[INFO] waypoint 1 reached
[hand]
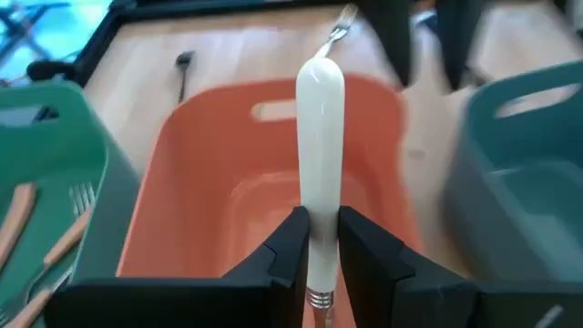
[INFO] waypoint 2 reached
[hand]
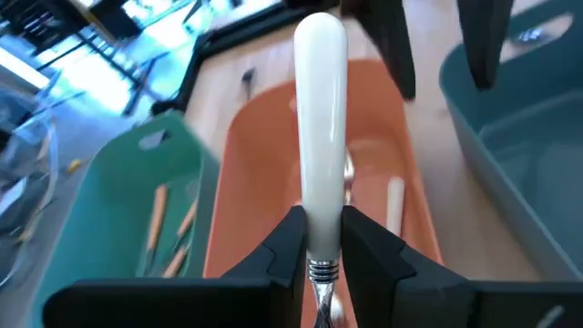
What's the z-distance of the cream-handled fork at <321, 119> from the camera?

Its depth is about 8.9 centimetres.

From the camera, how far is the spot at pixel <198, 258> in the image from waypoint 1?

I'd estimate 24.9 centimetres.

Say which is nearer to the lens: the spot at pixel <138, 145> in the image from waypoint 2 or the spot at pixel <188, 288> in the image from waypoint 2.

Pretty sure it's the spot at pixel <188, 288> in the image from waypoint 2.

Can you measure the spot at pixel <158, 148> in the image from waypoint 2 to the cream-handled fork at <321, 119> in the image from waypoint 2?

42.8 centimetres or so.

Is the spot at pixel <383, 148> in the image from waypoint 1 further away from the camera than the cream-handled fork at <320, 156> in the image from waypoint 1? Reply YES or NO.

YES

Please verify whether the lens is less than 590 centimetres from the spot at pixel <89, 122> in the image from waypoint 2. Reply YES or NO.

YES

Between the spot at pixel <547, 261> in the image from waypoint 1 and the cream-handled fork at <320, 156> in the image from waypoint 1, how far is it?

Just about 15.2 centimetres.

